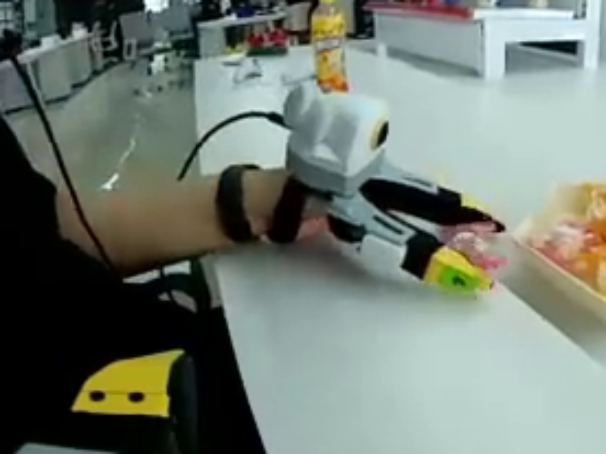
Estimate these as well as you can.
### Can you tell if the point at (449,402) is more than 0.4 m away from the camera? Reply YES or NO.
NO

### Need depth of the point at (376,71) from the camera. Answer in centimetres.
I'd say 114.9 cm.

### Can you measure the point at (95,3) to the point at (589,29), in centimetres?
Close to 682.5 cm.

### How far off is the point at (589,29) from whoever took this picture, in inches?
Maybe 38.3 in.

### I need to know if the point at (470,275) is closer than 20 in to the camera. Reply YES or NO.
YES

